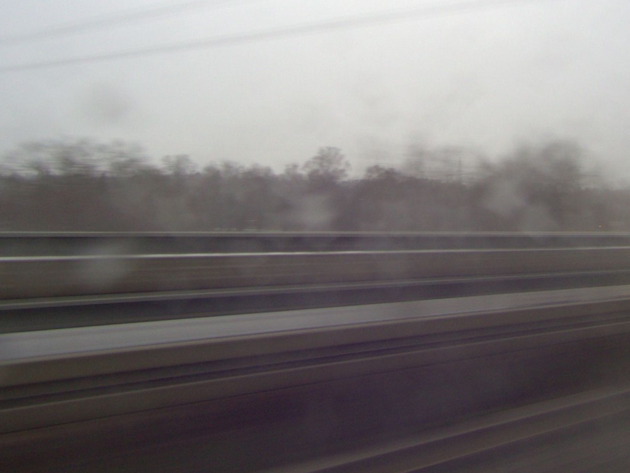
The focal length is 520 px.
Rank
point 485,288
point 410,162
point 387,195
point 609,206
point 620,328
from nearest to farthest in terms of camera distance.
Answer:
point 620,328
point 485,288
point 410,162
point 387,195
point 609,206

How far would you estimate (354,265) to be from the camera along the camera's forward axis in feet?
11.0

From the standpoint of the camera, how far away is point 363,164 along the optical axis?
1103 inches

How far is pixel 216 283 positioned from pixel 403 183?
71.7ft

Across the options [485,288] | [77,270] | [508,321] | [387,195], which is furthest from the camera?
[387,195]

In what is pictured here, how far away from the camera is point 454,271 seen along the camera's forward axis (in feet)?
12.1

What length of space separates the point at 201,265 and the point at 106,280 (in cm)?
48

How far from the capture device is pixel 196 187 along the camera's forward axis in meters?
4.17

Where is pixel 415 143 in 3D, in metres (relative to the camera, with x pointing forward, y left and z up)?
(25.17, -5.04, 4.46)

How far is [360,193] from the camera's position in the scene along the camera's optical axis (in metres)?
28.3

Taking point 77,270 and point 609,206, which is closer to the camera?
point 77,270

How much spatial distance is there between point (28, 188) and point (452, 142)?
25.7 metres

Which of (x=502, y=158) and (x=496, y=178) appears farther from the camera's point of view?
(x=502, y=158)

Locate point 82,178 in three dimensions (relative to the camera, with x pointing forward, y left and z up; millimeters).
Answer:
(3748, 1596, 392)

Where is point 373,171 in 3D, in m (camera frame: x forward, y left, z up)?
(28.35, -3.31, 3.46)

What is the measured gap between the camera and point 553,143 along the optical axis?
29954 millimetres

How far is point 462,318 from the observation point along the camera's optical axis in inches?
137

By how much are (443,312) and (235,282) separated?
1.43m

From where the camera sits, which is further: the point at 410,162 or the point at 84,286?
the point at 410,162

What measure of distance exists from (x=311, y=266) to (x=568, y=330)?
227 centimetres

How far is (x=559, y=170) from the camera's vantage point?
28.7 meters

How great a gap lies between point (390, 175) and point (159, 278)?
25.8 m

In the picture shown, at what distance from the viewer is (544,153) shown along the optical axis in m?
28.9
